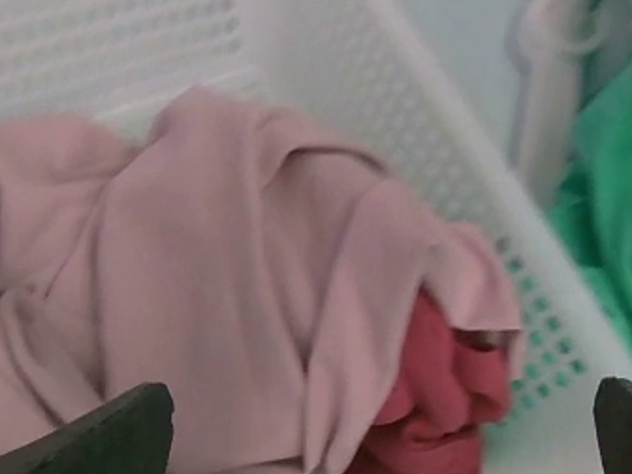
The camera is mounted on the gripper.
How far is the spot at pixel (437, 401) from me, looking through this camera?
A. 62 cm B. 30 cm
B
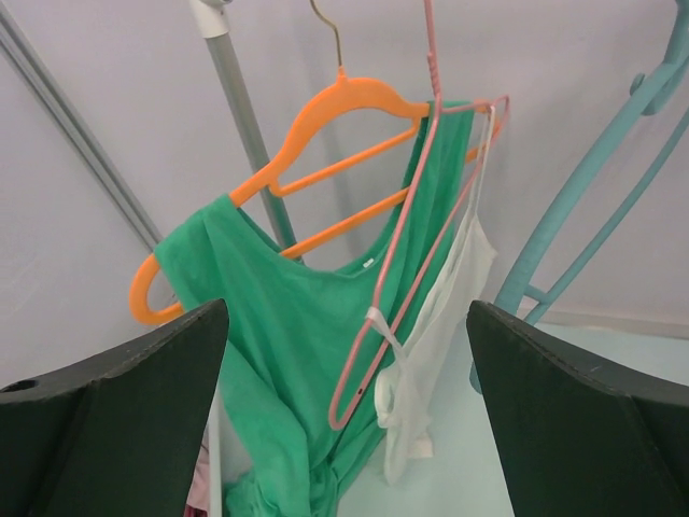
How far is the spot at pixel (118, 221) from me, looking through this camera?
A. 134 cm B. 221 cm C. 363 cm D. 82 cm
D
